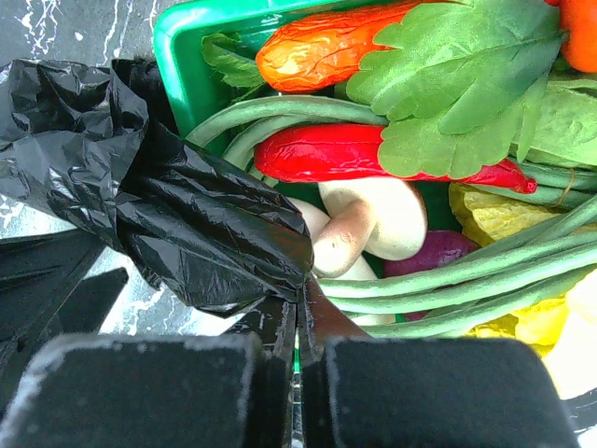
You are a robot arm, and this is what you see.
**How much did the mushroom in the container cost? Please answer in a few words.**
The photo cannot show that.

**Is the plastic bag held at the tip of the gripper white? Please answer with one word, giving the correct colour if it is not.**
Black

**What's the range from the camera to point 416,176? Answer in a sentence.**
The distance from the camera to point 416,176 comes out to 173 millimeters.

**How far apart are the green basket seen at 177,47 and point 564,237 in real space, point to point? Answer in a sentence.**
The real-world distance between the green basket seen at 177,47 and point 564,237 is approximately 219 millimeters.

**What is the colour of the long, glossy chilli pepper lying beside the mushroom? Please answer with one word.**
Red

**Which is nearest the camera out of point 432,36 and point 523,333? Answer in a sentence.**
Between point 523,333 and point 432,36, the nearer to the camera turns out to be point 432,36.

